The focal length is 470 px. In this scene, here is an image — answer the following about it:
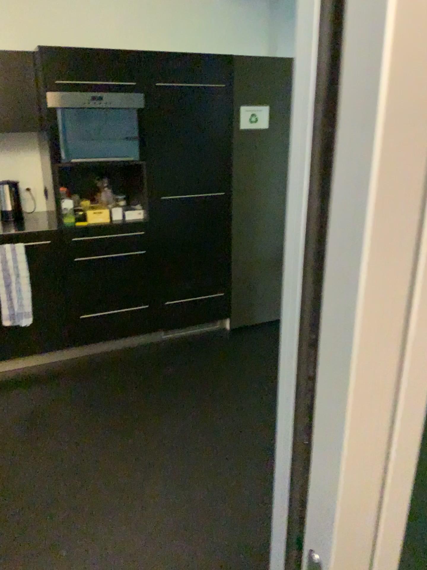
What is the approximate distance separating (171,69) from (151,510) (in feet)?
7.78

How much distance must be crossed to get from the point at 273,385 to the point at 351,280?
2.55 m

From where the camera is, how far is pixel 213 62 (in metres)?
2.92

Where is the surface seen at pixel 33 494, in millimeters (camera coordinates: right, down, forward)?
(-765, 919, 2025)

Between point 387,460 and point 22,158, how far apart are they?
3.26 metres

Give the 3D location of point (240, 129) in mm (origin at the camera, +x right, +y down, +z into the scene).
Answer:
(183, -988, 3135)

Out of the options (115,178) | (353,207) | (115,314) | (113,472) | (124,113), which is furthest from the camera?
(115,178)

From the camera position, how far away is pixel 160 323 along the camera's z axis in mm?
3324

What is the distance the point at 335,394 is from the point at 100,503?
1875 millimetres

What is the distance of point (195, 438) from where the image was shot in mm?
2375

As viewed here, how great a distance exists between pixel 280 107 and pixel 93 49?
127 cm

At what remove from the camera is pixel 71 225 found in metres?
2.91

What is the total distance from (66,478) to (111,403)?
601 mm

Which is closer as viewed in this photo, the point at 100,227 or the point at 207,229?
the point at 100,227

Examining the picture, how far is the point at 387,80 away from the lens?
30 centimetres

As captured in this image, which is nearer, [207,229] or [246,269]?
[207,229]

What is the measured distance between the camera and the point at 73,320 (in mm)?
3061

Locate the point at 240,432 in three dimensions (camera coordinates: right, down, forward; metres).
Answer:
(0.14, 0.78, 2.42)

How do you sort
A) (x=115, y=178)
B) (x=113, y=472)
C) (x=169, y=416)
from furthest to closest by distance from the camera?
1. (x=115, y=178)
2. (x=169, y=416)
3. (x=113, y=472)

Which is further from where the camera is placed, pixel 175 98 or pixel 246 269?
pixel 246 269

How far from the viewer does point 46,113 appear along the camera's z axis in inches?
107

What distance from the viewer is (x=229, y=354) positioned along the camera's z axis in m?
3.25

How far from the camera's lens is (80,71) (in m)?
2.66
